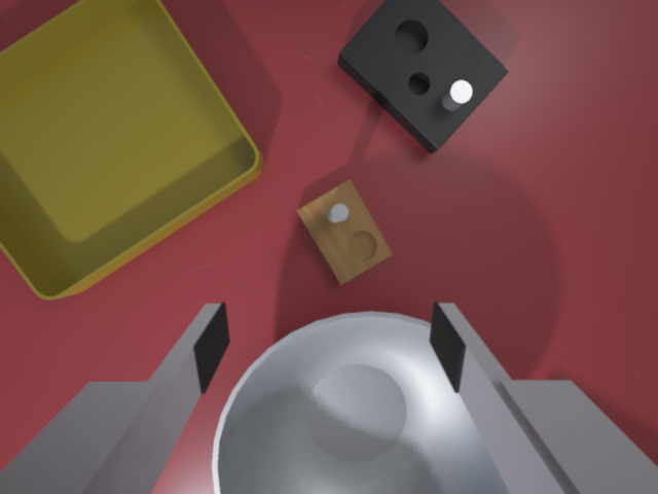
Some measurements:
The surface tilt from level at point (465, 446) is 51°.
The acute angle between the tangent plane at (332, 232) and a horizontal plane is 0°.
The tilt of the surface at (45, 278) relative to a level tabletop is 90°.
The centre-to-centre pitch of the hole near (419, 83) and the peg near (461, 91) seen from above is 1 inch.
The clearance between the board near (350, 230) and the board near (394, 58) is 2 inches.
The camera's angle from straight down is 4°.
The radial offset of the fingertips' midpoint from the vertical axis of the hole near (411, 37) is 7 inches.
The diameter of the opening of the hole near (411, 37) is 1 inch.
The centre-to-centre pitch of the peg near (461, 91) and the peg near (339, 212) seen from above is 4 inches.
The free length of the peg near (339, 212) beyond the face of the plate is 2 inches.
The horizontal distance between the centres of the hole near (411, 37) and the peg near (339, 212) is 5 inches.
